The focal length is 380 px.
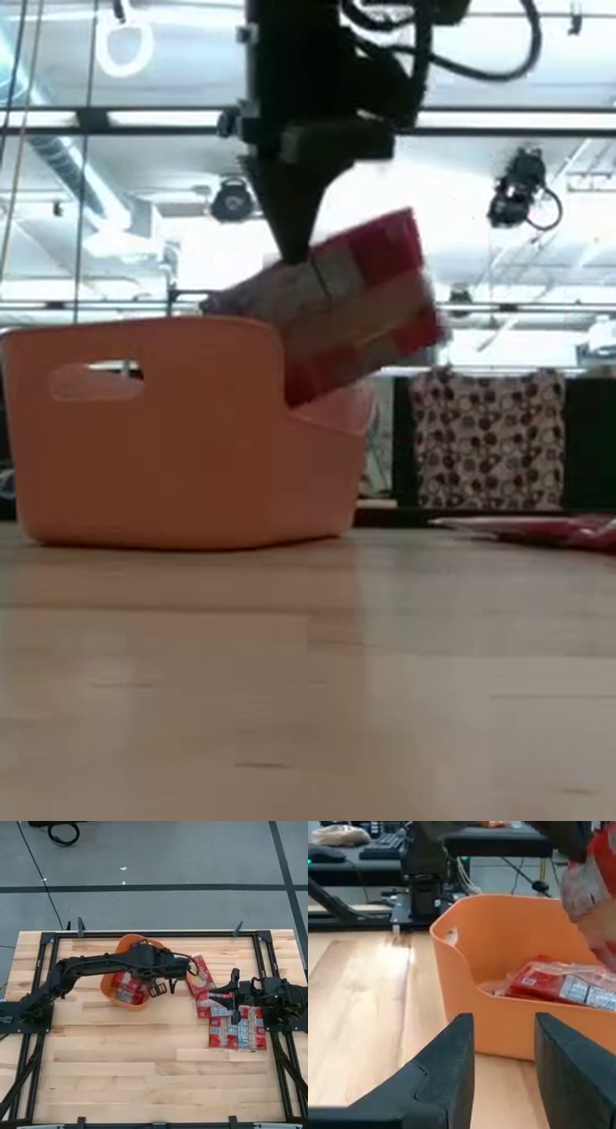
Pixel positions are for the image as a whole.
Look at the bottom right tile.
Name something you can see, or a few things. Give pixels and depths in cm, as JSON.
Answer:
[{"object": "orange basket", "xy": [464, 972], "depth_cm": 33.0}]

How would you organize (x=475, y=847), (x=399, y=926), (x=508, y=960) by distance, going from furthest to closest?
1. (x=475, y=847)
2. (x=399, y=926)
3. (x=508, y=960)

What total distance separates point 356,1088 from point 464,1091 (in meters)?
0.29

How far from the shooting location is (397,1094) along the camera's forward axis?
62 millimetres

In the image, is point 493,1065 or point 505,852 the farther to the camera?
point 505,852

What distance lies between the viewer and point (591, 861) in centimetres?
26.9

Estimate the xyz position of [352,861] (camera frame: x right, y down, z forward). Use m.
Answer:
(-0.283, -0.296, 0.978)

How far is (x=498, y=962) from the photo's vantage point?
19.63 inches

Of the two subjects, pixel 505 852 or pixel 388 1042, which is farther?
pixel 505 852

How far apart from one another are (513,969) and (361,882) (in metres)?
0.60

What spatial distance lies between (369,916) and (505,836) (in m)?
0.46

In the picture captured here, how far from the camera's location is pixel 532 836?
3.227 ft

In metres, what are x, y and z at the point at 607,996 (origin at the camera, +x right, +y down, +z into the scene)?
(0.148, 0.022, 0.382)

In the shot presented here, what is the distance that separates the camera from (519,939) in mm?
482

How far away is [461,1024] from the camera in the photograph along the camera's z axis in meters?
0.10

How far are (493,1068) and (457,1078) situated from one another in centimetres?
30.3

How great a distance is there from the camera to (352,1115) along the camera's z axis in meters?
0.04

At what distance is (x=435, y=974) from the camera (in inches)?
21.73
